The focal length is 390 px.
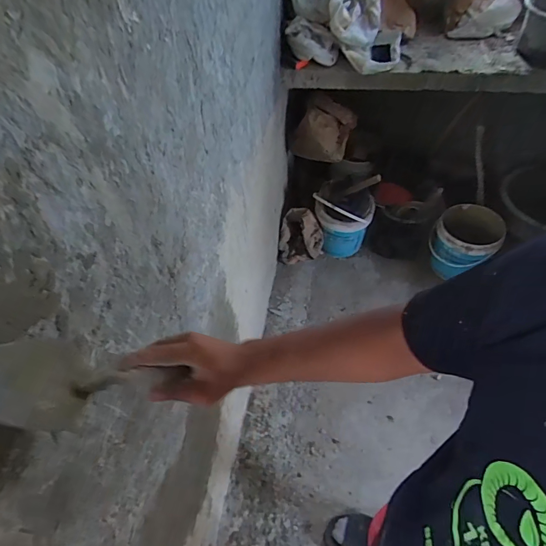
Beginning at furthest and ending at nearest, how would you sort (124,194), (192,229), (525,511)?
(192,229) > (124,194) > (525,511)

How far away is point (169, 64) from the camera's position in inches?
24.95

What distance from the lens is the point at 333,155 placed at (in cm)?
175.7

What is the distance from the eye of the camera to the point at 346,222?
1.77 meters

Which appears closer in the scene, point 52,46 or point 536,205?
point 52,46

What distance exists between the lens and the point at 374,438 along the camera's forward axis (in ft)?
4.84

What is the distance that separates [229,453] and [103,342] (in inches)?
40.73

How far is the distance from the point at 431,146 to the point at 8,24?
1.57 metres

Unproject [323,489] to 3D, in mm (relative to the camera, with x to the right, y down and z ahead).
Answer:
(178, 760, 1385)

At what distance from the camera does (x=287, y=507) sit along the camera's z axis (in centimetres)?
134.7

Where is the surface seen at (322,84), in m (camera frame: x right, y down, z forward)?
(0.191, -0.722, 1.513)

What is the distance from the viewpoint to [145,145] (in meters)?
0.59

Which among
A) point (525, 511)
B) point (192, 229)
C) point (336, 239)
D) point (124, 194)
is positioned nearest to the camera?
point (525, 511)

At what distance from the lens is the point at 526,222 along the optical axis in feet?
5.72

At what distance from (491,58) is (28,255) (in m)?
1.56

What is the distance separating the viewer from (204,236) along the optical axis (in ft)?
2.86

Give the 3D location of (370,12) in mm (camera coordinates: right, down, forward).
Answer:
(360, -967, 1462)

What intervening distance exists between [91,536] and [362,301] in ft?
4.84

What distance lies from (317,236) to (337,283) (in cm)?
24.3

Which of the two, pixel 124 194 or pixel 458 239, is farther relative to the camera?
pixel 458 239

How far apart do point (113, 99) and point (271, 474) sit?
131.2 cm

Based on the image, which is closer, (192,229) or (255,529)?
(192,229)

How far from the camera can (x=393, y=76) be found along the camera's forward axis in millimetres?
1420
